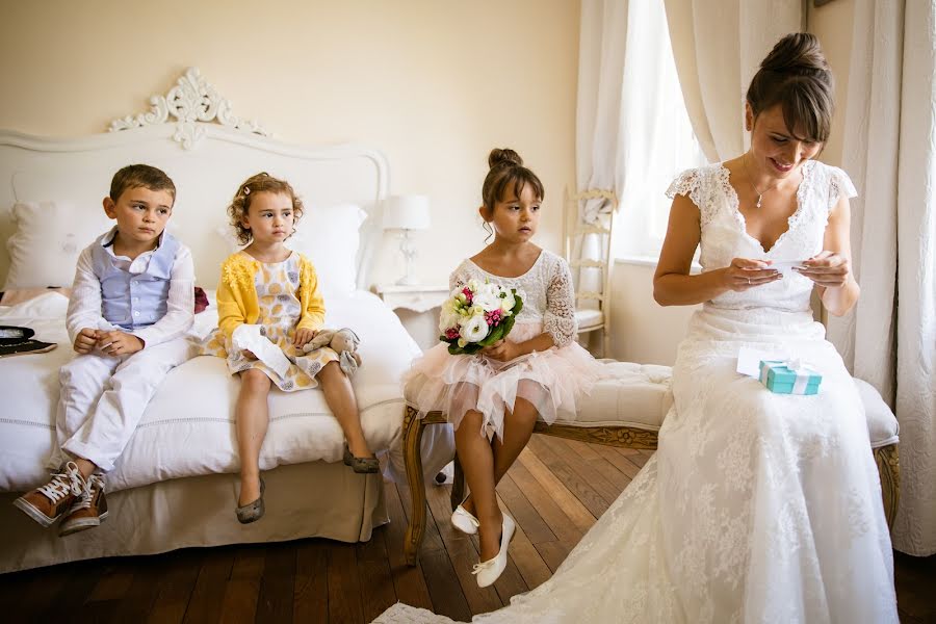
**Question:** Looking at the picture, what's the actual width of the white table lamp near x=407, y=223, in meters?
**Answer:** Best guess: 0.190 meters.

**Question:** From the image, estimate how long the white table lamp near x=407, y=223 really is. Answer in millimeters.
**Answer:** Probably 381 millimeters.

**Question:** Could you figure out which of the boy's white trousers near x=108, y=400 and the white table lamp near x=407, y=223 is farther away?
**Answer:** The farther one is the white table lamp.

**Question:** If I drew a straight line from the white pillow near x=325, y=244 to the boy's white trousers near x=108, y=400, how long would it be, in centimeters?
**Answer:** My estimate is 127.5 centimeters.

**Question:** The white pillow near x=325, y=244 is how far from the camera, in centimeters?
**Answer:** Somewhere near 267.7 centimeters.

